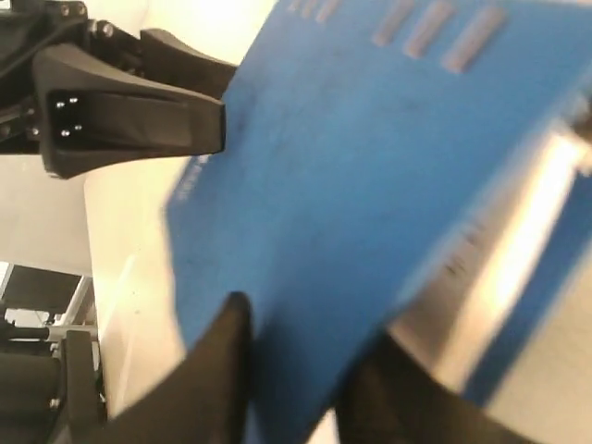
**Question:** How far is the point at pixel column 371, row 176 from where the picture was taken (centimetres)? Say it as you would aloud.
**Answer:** nine centimetres

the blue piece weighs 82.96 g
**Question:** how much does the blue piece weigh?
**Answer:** the blue piece weighs 82.96 g.

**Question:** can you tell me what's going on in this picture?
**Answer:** black robot grippers reach in from the left side and the bottom around a flat blue piece with slots along one edge, above a pale surface.

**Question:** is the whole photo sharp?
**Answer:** no, the gripper at the upper left is fairly clear but the lower part of the picture is quite blurry.

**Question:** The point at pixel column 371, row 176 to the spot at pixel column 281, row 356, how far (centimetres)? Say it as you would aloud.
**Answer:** four centimetres

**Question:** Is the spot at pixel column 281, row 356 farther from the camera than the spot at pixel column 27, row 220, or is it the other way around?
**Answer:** the spot at pixel column 27, row 220

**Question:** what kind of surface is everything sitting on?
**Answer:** a pale, off-white surface

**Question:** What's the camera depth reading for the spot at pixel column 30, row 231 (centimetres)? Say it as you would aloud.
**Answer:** eighty-one centimetres

